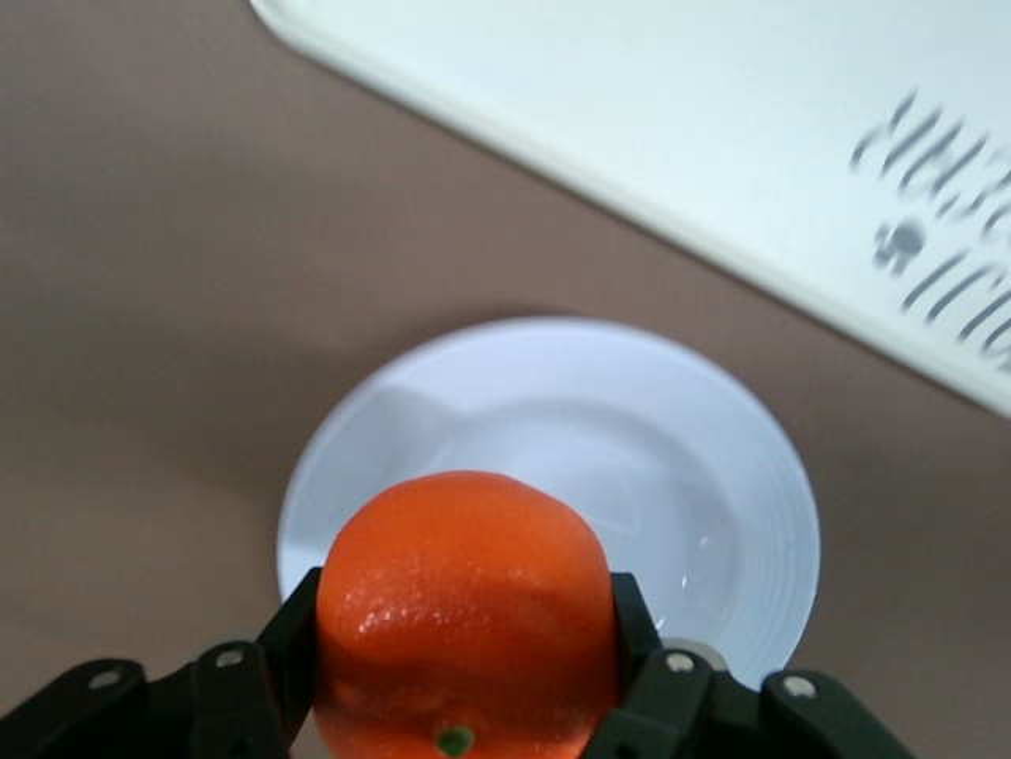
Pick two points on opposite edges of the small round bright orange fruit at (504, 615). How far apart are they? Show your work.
Physical size ~ 6.4 cm
Edge pixels: (316, 615), (613, 615)
Size in the image = 613 - 316 = 297 px
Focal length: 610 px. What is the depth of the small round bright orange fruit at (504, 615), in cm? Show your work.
Depth = focal length * physical size / size in the image = 610 * 6.4 / 297 = 13.1 cm
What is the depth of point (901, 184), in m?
0.226
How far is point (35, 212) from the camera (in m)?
0.235
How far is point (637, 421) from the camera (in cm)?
24.3
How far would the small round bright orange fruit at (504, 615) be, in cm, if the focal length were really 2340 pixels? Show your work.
Depth = focal length * physical size / size in the image = 2340 * 6.4 / 297 = 50.4 cm
